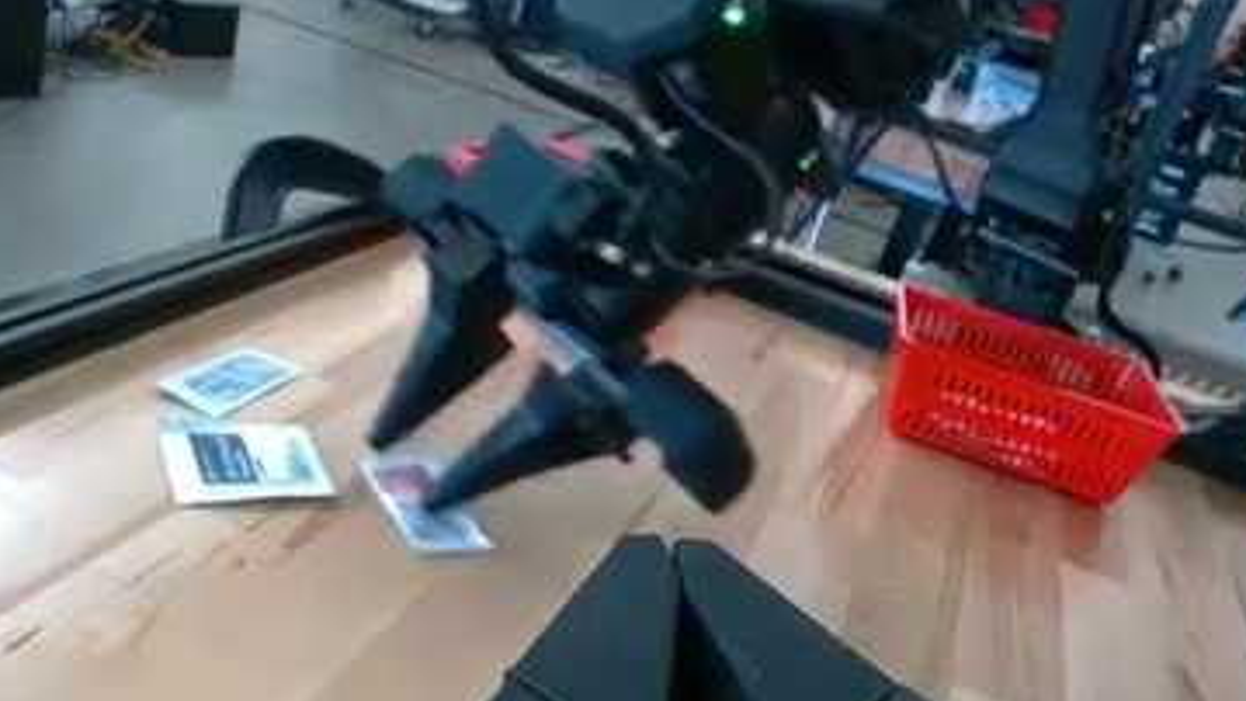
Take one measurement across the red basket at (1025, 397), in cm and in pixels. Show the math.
Physical size ≈ 14.3 cm
Edge pixels: (894, 356), (1167, 447)
Size in pixels = √((1167 − 894)² + (447 − 356)²) = 288 px
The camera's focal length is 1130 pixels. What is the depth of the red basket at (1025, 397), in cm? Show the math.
Depth = focal length × physical size ÷ size in pixels = 1130 × 14.3 ÷ 288 = 56.1 cm
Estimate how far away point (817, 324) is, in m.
0.727
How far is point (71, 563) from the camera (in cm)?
34.1
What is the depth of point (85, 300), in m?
0.466
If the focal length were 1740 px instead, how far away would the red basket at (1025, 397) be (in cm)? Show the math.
Depth = focal length × physical size ÷ size in pixels = 1740 × 14.3 ÷ 288 = 86.4 cm
